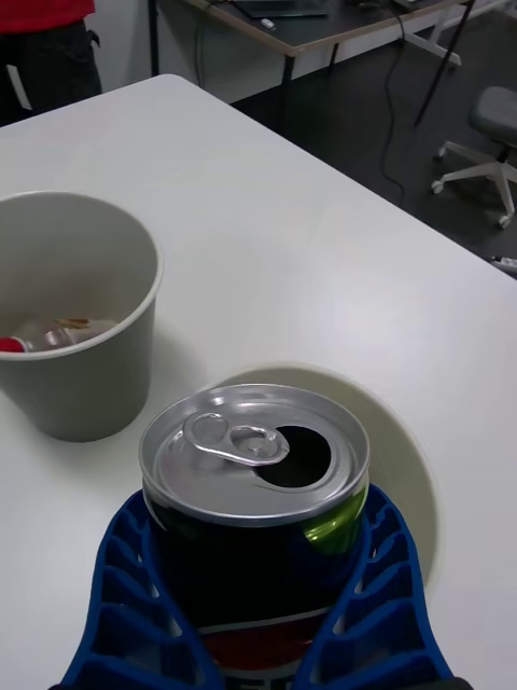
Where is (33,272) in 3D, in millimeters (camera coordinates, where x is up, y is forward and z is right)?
(85, 471, -247)

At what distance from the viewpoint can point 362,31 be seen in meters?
1.571

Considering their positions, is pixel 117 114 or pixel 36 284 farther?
pixel 117 114

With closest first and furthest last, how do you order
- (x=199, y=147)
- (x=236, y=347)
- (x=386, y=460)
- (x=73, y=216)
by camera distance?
(x=386, y=460) → (x=73, y=216) → (x=236, y=347) → (x=199, y=147)

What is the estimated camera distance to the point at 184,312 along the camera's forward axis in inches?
25.53

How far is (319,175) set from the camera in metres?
0.897

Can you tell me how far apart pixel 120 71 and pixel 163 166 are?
47.98 inches

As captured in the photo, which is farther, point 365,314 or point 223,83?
point 223,83

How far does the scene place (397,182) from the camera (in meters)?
2.318

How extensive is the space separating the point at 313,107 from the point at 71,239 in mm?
2681

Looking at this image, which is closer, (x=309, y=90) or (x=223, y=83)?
(x=223, y=83)

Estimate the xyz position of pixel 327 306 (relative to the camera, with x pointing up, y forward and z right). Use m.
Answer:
(0.068, 0.691, 0.120)

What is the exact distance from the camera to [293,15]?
1.510 meters

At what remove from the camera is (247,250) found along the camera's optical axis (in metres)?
0.740

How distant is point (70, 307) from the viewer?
0.516m

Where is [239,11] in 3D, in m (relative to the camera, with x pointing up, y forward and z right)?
(1.199, 1.487, -0.052)

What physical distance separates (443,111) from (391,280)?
284.2 cm

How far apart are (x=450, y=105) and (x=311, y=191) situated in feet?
9.308

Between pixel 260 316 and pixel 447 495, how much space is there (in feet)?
1.180

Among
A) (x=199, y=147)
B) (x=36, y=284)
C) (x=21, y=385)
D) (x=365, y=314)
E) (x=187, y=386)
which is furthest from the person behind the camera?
(x=199, y=147)

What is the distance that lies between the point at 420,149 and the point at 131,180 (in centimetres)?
232.6

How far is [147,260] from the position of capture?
43.0 centimetres

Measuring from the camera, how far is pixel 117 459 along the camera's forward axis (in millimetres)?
511
